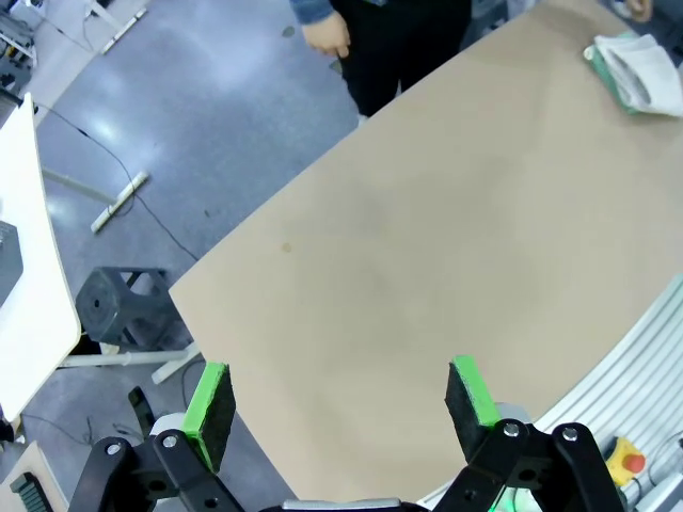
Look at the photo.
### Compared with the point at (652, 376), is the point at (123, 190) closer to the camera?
No

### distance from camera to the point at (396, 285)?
0.64 m

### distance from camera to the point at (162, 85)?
2.06 m

